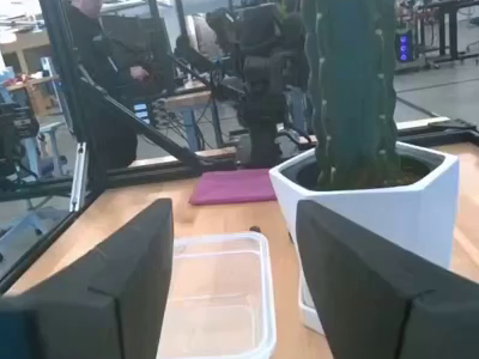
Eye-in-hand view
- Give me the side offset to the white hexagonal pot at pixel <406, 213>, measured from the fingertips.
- Right by 127 mm
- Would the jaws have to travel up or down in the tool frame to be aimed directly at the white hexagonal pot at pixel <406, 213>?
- Down
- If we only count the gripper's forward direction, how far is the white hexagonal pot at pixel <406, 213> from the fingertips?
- Approx. 137 mm
